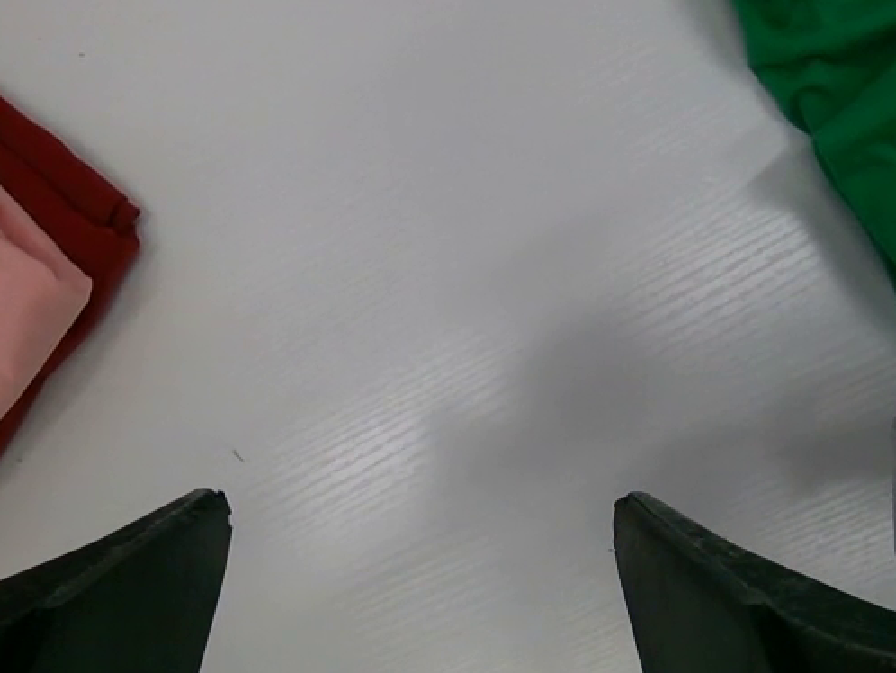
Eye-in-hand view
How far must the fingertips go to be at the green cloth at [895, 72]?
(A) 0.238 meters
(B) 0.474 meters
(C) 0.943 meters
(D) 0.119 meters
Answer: A
